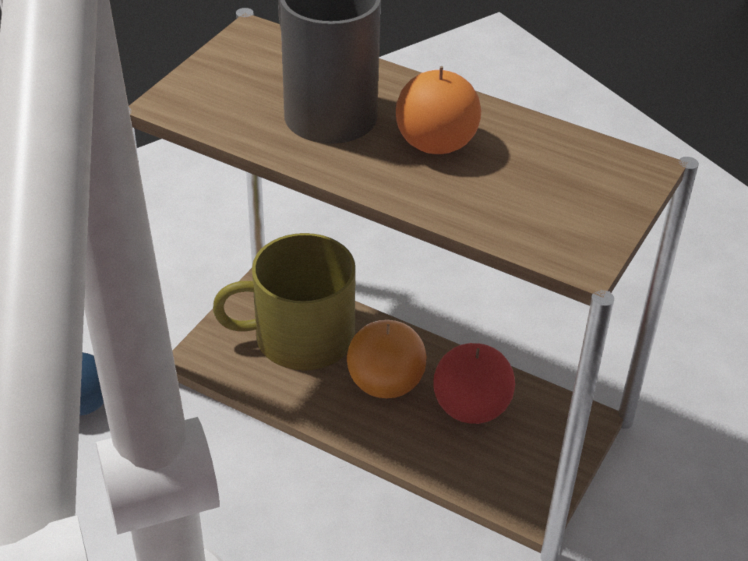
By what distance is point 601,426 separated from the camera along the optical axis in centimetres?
107.5

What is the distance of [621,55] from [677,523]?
2369 mm

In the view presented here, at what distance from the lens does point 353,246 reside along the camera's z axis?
4.112 ft

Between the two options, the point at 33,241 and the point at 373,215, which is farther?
the point at 373,215

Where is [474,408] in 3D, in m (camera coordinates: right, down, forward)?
(0.084, 0.107, 1.037)

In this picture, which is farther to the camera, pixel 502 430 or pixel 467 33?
pixel 467 33

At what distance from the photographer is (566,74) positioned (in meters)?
1.484

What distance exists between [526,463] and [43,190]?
58.1cm

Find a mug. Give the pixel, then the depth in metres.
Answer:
[298, 322], 1.073 metres

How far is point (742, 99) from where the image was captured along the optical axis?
309.0 cm

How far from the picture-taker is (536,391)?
110.3 centimetres

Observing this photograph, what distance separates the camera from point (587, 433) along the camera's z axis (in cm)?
106.9

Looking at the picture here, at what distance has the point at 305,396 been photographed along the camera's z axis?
109.3 centimetres

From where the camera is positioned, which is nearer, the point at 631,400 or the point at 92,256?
the point at 92,256

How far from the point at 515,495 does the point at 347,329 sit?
0.213 metres

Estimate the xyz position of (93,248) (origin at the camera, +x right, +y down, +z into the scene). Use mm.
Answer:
(-165, -19, 734)

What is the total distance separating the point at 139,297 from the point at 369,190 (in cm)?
19.2

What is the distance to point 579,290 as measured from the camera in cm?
79.9
